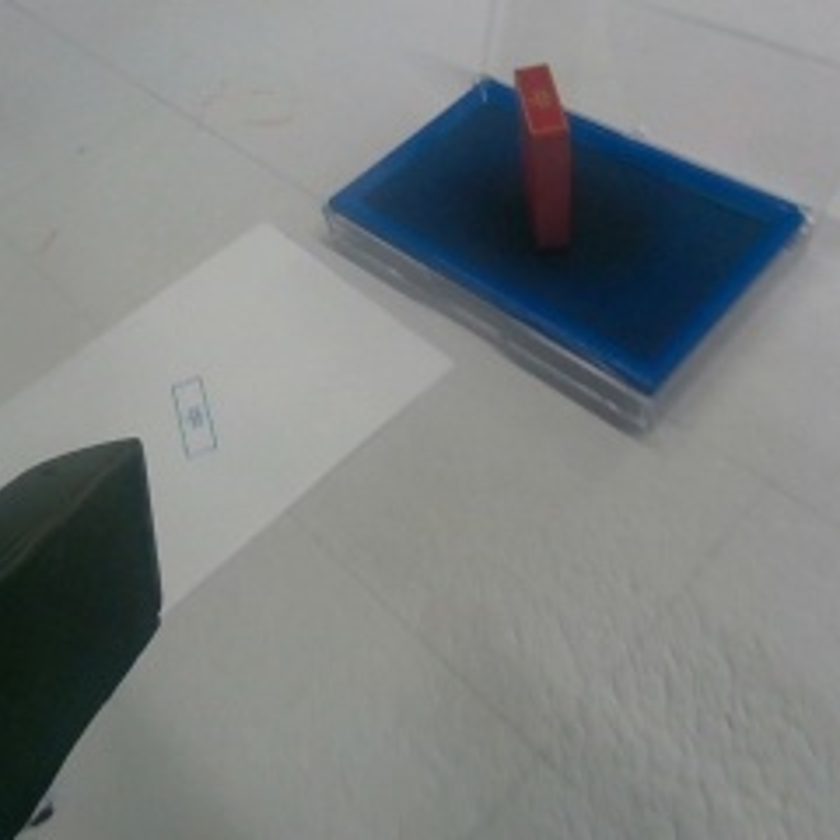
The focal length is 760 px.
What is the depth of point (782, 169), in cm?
26.4
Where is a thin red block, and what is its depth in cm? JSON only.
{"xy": [540, 113], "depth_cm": 20.5}
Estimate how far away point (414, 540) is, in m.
0.206
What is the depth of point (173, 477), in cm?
22.8
